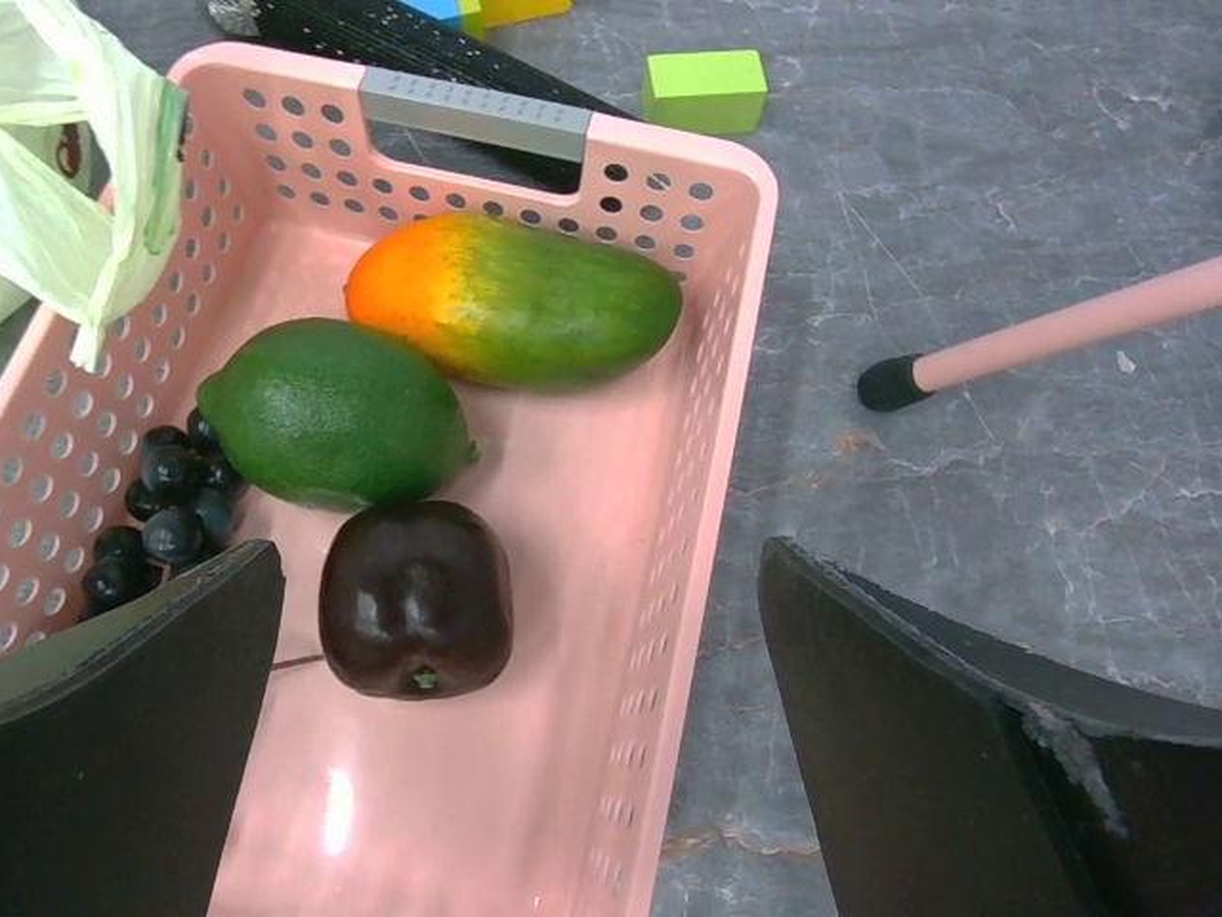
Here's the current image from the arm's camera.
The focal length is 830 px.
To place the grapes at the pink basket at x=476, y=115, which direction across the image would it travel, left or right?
right
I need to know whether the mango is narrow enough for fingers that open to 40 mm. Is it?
no
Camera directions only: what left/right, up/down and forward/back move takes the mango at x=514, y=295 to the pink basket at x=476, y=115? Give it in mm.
left by 13 mm, up by 59 mm, back by 6 mm
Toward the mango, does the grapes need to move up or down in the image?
up
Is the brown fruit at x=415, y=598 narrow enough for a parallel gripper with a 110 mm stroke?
yes
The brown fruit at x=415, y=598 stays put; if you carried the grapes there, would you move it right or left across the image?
right
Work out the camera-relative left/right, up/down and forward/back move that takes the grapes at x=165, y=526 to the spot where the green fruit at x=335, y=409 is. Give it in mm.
right by 57 mm, up by 37 mm, back by 8 mm
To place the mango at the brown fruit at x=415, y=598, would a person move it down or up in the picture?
down
